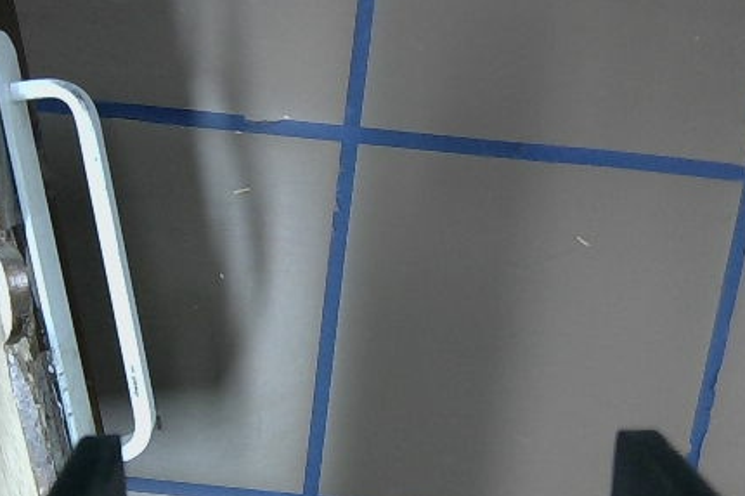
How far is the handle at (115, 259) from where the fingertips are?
Right now, the handle at (115, 259) is 0.203 m from the gripper tips.
